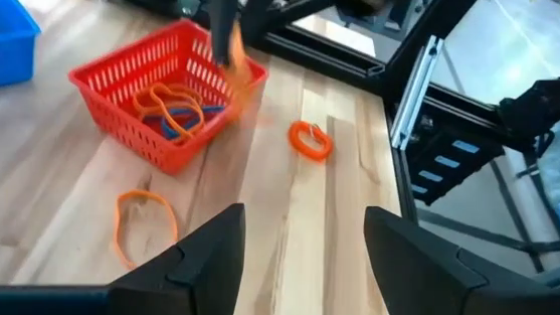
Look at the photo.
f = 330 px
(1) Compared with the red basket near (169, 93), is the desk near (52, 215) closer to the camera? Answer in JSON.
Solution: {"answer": true}
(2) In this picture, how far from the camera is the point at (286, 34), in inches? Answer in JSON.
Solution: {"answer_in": 19.7}
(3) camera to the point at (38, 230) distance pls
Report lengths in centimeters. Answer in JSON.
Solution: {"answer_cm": 22.7}
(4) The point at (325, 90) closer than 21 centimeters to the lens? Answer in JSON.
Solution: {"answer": false}
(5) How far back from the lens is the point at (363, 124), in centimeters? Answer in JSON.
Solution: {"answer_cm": 44.9}
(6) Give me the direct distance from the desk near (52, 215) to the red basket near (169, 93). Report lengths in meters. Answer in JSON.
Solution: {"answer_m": 0.163}
